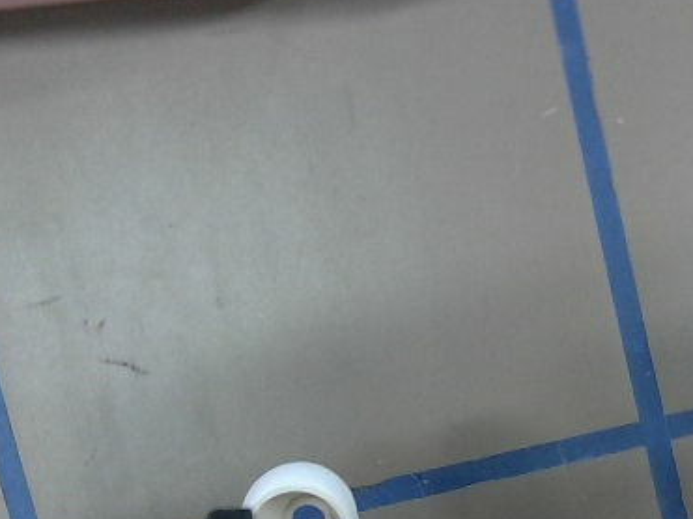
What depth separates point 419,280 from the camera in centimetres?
31.9

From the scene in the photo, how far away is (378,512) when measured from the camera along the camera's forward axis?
1.025 ft

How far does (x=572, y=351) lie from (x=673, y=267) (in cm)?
4.9

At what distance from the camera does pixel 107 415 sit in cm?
32.4

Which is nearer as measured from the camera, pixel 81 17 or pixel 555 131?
pixel 555 131

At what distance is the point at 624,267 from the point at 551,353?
42 mm

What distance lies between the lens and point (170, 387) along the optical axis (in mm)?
323

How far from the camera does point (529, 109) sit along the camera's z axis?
0.321 metres

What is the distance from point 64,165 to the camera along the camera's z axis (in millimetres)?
334

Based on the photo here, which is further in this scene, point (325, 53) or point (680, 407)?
point (325, 53)

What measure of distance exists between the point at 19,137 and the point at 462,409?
7.50 inches

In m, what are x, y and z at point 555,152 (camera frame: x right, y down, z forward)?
(0.078, -0.040, 0.318)

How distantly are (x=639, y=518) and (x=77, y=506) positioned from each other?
206 mm

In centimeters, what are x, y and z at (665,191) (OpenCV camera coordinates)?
(11.8, -2.6, 31.3)

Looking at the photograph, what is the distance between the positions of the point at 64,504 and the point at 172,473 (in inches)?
1.61

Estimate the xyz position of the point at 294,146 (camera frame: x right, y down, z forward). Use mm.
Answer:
(-19, -41, 327)

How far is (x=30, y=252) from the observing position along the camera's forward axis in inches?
13.07

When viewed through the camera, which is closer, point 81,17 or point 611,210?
point 611,210

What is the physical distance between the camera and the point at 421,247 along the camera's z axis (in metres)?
0.320

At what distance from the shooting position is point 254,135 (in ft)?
1.080

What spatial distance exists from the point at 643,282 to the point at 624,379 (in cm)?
3.7
